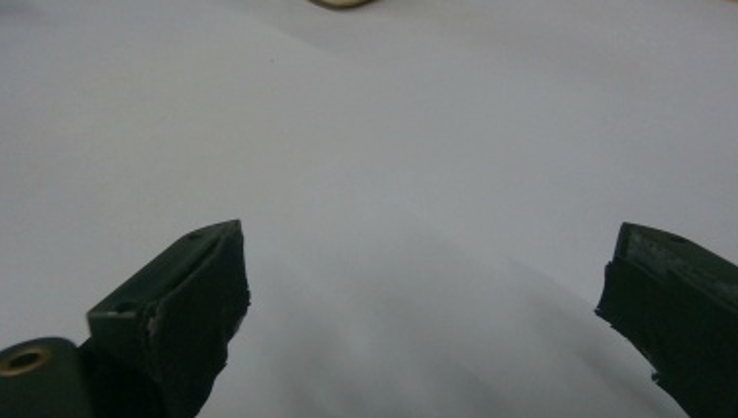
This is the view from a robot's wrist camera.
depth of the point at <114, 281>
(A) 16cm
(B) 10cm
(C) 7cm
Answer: A
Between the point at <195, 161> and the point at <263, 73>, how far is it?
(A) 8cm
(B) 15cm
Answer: A
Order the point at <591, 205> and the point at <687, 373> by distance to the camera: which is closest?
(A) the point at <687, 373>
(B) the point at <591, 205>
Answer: A
